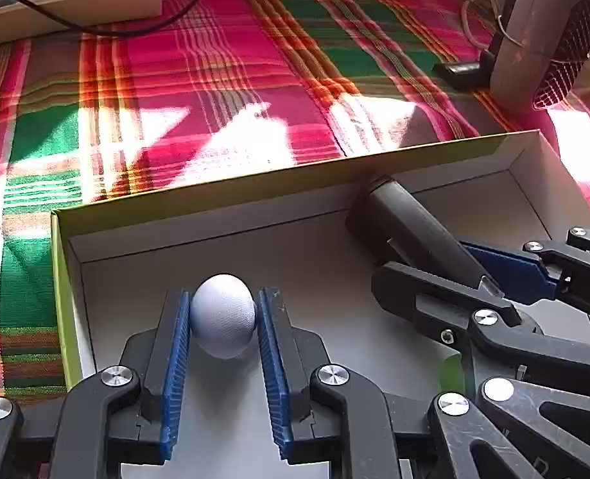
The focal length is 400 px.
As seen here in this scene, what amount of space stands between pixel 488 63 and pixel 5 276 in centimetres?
33.3

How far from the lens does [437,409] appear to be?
0.073 m

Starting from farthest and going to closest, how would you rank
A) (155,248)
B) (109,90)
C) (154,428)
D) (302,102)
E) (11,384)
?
(302,102), (109,90), (155,248), (11,384), (154,428)

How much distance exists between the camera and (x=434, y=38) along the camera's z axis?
30.8cm

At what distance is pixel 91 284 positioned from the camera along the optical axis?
0.412 ft

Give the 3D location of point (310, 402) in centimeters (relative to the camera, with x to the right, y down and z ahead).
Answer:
(0.4, 3.4, 7.9)

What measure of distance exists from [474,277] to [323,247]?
0.061 metres

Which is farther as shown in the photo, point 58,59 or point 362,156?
point 58,59

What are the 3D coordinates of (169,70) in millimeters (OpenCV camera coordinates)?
(-69, -95, 199)

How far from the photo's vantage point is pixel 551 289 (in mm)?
117

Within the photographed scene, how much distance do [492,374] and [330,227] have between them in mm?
93

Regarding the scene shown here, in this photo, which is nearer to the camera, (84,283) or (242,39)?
(84,283)

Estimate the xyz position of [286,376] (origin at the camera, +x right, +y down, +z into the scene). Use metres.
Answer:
(-0.001, 0.030, 0.082)

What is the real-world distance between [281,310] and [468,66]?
264 mm

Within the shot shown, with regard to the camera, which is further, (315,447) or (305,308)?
(305,308)

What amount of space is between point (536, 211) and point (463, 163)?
0.224 feet

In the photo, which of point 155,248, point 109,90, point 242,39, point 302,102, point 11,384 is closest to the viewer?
point 11,384

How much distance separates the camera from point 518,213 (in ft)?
0.661

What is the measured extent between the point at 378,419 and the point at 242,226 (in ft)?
0.307

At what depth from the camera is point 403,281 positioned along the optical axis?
5.21 inches

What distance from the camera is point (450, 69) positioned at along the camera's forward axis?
26.2 cm

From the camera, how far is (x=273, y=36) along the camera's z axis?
0.242 metres

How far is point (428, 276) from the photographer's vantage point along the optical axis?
0.412 ft
